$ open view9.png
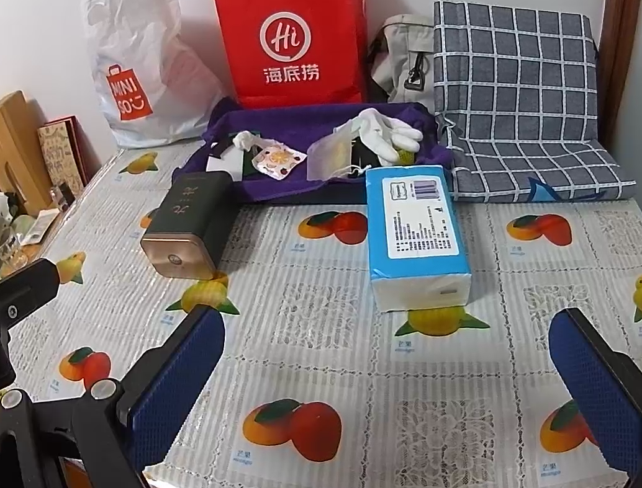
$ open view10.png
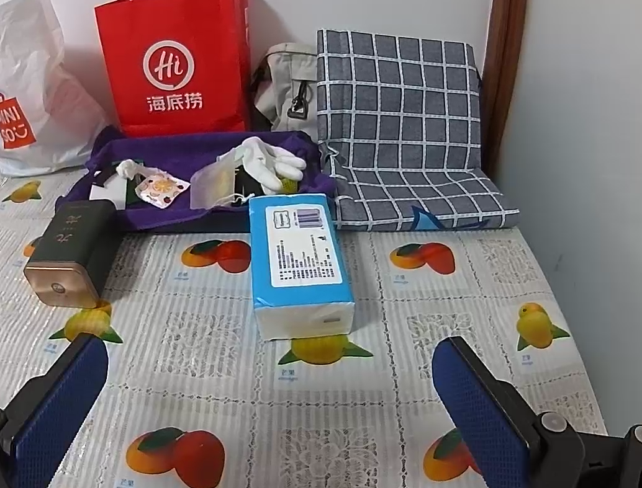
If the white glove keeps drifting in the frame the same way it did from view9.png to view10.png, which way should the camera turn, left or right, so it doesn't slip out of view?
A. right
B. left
B. left
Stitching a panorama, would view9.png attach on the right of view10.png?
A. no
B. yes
A. no
